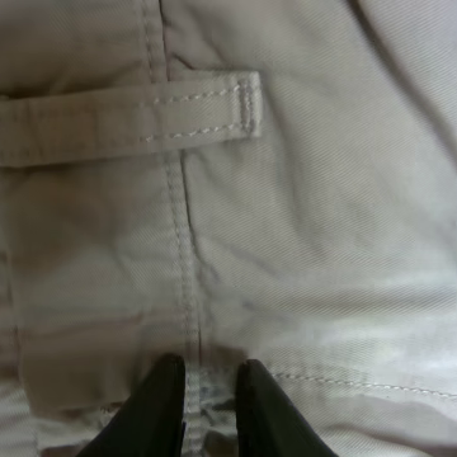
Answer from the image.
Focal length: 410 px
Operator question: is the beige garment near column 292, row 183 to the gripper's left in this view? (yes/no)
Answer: no
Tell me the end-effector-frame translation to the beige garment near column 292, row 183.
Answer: right by 1.8 cm, up by 4.2 cm, forward by 1.5 cm
